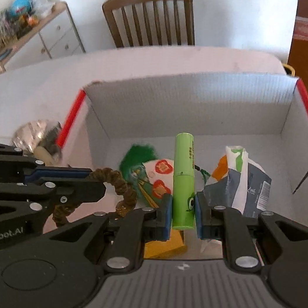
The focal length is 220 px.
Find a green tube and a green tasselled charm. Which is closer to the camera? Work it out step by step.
Green tube: at (184, 176), depth ≈ 15.6 cm
Green tasselled charm: at (141, 164), depth ≈ 26.6 cm
Depths: 15.6 < 26.6
Closer: green tube
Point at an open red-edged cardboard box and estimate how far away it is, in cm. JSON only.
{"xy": [293, 114], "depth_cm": 25.2}
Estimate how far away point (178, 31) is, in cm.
100.3
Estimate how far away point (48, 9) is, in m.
0.897
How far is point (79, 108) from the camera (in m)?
0.253
